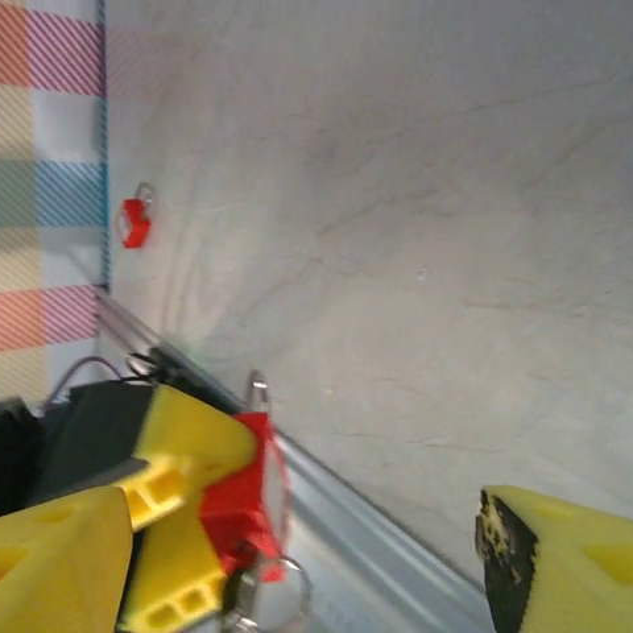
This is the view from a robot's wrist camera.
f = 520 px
(1) What forward distance along the gripper's axis separates the fingertips from the padlock located at <244, 495>? Reply in plain English.
Solution: Estimated 0.052 m.
(2) In order to align with the padlock located at <244, 495>, should the arm translate left or right? Reply in plain English.
Solution: Left, I think.
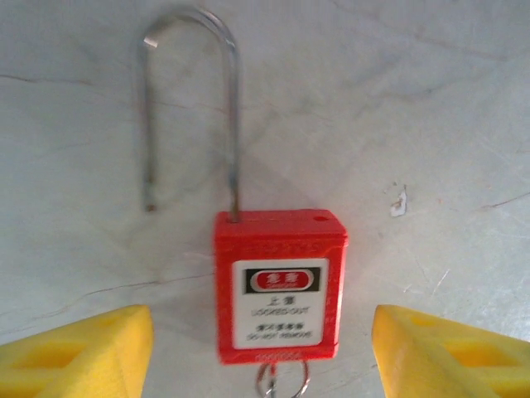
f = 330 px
(3) What forward distance along the gripper's axis separates the fingertips from the red plastic padlock located at <280, 286>? Reply in plain English.
Solution: Estimated 0.006 m.
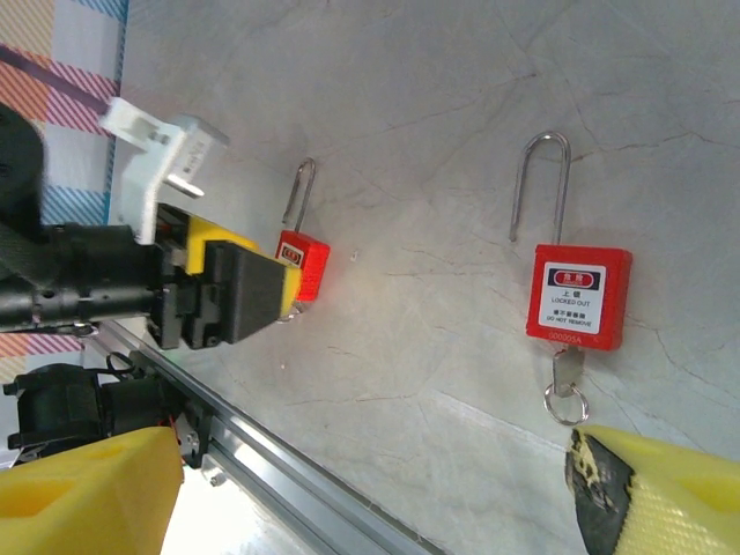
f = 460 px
(4) What forward distance along the gripper's axis separates the fingertips from the silver key located at <563, 371>? Reply in plain English.
Solution: Estimated 0.109 m.
